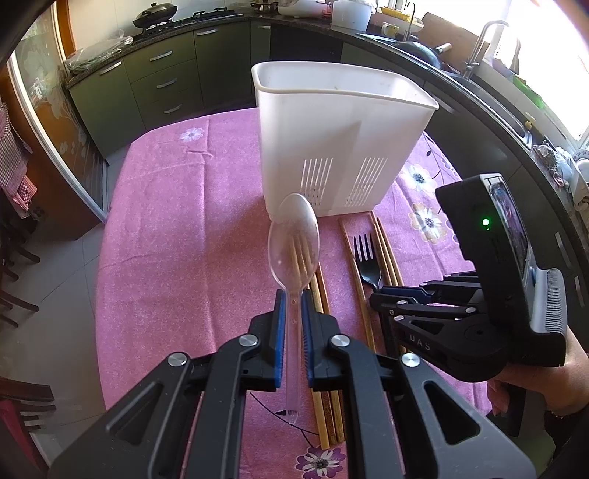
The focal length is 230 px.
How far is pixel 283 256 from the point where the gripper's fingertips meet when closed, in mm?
27

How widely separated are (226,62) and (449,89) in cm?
146.1

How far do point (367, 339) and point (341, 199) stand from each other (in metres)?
0.145

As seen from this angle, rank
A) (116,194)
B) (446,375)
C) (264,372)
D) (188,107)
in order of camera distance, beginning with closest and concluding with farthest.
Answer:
(264,372)
(446,375)
(116,194)
(188,107)

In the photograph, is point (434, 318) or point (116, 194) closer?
point (434, 318)

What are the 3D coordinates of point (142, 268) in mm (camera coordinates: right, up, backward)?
(-172, -31, -217)

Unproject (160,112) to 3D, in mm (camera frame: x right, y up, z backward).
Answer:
(-952, 928, -1238)

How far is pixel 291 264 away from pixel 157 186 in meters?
0.251

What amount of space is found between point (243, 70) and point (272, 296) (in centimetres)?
179.8

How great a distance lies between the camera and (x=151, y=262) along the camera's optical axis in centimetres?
22.2

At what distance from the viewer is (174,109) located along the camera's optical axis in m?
1.294

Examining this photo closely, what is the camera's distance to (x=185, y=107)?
52.75 inches

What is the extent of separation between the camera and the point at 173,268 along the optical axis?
0.727 feet

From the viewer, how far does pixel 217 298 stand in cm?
21.1

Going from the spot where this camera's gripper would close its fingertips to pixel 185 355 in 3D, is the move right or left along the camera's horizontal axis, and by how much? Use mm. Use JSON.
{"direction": "left", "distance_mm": 39}

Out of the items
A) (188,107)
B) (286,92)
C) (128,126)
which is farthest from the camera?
(188,107)

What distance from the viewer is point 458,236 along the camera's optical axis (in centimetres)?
9.2

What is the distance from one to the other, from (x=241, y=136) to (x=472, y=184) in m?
0.328

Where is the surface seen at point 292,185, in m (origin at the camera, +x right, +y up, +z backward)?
(0.000, 0.049, -0.197)

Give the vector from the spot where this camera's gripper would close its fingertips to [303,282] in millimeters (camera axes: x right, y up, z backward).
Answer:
(7, 10, -2)

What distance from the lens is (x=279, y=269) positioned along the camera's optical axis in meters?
0.135

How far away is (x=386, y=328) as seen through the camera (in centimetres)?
20.1

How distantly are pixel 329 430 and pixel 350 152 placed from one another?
0.248 m

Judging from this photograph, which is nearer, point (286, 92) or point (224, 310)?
point (286, 92)

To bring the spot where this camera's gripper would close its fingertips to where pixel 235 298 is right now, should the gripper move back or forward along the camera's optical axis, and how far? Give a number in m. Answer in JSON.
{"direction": "forward", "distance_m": 0.082}

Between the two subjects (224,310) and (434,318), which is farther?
(224,310)

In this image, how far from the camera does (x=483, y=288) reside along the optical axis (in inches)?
3.26
